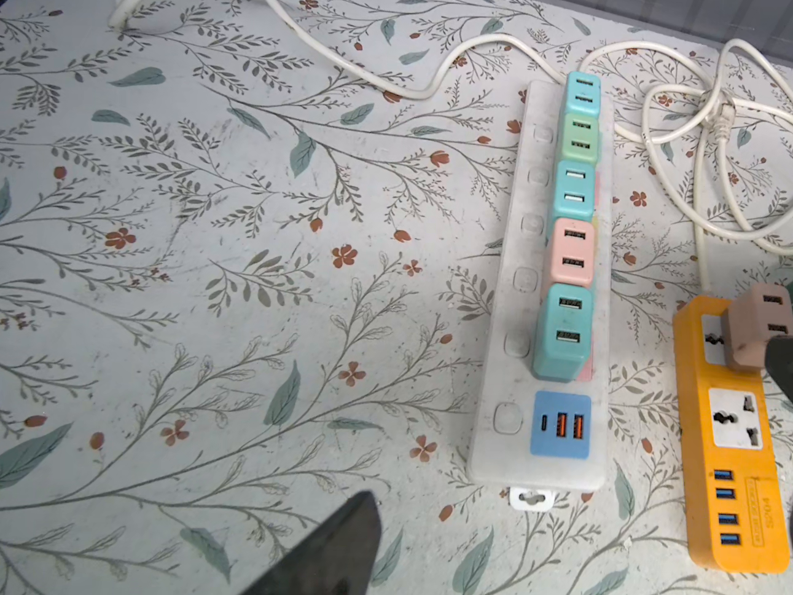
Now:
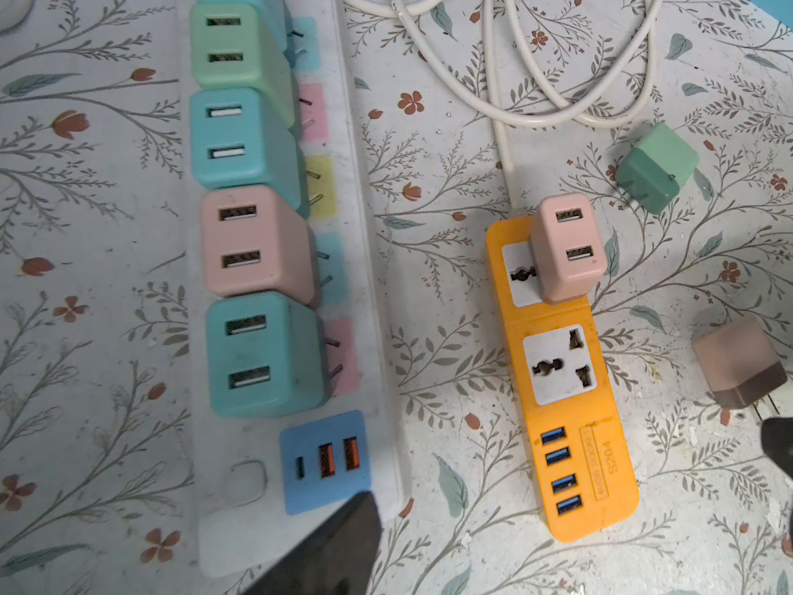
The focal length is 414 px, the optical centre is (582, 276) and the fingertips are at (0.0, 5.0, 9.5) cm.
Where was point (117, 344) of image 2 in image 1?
[431, 299]
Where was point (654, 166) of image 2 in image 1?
out of view
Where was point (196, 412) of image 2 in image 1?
[491, 355]
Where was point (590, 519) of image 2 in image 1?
[747, 559]
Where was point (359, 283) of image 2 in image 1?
[602, 307]
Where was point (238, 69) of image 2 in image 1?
[586, 153]
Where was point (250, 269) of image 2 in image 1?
[576, 270]
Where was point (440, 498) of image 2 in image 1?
[613, 498]
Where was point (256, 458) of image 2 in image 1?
[517, 404]
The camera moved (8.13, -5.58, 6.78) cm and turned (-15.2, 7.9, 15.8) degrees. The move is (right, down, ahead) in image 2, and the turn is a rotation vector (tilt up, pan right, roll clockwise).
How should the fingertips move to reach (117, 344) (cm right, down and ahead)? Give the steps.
Same point in image 1: (431, 299)
Lens distortion: small
Corrected for the turn = (431, 299) rotated by (15.2, -7.9, -15.8) degrees = (359, 239)
Shift in x = 359 - 117 = 242 px
Pixels from centre = 359 - 582 = -223 px
Depth = (focal length * move right - pixels from centre * move ahead) / shift = (414 * 8.13 - (-223) * 6.78) / 242 = (3365.82 - (-1511.94)) / 242 = 4877.76 / 242 = 20.2 cm
Right of the camera ≈ -22.8 cm
Down from the camera ≈ 3.1 cm
From the fingertips = (right, down, depth) - fingertips = (-22.8, 3.1, 20.2) - (0.0, 5.0, 9.5) = (-22.8, -1.9, 10.7) cm
Between the fingers? no
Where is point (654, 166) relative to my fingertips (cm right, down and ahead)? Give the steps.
Same point in image 1: out of view, so can't triangulate
Depth ≈ 27.3 cm
Right of the camera ≈ 4.7 cm
Down from the camera ≈ -6.8 cm
From the fingertips = (right, down, depth) - fingertips = (4.7, -6.8, 27.3) - (0.0, 5.0, 9.5) = (4.7, -11.8, 17.8) cm
Between the fingers? no
